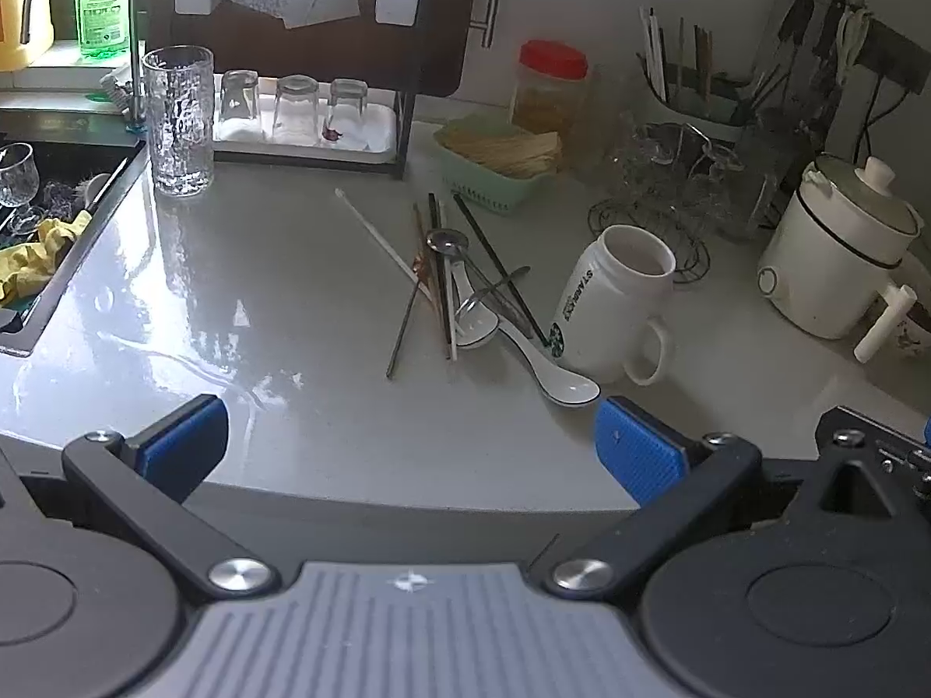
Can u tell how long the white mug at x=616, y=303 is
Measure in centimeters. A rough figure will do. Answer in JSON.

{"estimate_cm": 14}

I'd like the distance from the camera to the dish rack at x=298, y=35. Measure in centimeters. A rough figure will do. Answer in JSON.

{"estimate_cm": 64}

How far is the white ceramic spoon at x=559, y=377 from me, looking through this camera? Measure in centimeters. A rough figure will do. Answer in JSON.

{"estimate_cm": 49}

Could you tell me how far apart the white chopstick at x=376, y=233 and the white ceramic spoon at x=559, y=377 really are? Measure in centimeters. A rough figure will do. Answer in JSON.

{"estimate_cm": 24}

